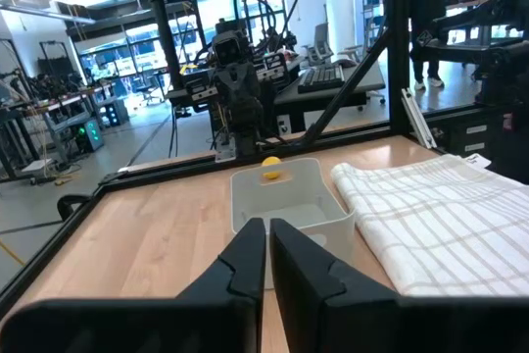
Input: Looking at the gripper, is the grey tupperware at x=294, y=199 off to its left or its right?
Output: right
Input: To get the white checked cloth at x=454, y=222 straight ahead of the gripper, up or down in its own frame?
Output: down
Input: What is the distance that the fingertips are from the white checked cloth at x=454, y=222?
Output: 37cm
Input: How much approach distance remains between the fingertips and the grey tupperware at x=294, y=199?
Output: 38cm
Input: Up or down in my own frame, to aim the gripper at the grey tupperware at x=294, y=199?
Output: down
